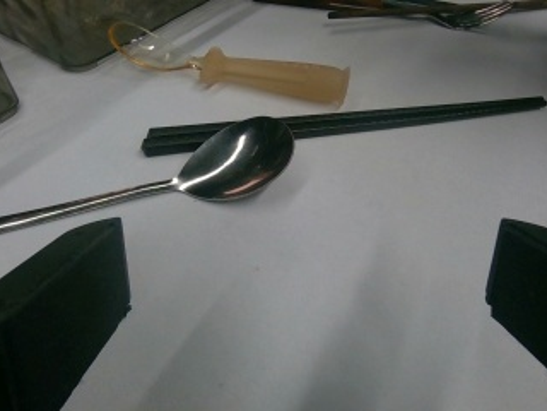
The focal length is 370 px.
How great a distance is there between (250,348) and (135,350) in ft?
0.120

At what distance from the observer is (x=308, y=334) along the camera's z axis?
0.420 ft

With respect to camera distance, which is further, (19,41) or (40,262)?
(19,41)

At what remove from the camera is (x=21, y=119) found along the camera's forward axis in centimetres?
17.3

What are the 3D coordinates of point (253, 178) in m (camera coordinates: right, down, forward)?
(-0.008, -0.011, 0.153)

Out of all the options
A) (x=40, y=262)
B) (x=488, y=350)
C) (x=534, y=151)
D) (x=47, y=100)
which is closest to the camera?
(x=40, y=262)

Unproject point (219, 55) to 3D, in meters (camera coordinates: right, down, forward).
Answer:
(-0.029, -0.081, 0.201)

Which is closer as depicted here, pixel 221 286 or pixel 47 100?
pixel 221 286

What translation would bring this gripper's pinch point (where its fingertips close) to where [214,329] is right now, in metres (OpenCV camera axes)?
(-0.030, 0.034, 0.011)

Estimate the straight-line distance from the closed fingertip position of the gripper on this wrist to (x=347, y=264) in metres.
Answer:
0.042

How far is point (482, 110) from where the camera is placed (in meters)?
0.217

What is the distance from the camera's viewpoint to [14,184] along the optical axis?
0.150m

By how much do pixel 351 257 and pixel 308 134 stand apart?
0.070 metres

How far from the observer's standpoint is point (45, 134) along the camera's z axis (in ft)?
0.553

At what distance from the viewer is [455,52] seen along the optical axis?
26.4 centimetres

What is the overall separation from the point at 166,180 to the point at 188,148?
21 mm

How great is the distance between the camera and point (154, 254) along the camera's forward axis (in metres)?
0.139

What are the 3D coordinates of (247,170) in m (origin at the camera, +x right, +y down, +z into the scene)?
(-0.011, -0.014, 0.154)

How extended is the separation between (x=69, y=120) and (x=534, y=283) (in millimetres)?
189

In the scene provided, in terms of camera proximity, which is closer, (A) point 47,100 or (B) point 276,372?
(B) point 276,372

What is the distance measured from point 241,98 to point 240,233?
87 millimetres

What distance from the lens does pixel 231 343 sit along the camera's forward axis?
123mm

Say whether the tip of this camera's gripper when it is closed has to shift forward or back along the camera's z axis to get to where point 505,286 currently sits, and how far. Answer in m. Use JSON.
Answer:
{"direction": "back", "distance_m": 0.035}

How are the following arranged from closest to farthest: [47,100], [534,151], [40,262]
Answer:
[40,262] < [47,100] < [534,151]

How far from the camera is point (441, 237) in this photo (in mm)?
161

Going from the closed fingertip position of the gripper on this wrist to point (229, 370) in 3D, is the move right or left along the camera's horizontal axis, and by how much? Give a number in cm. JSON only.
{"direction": "left", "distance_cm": 2.4}
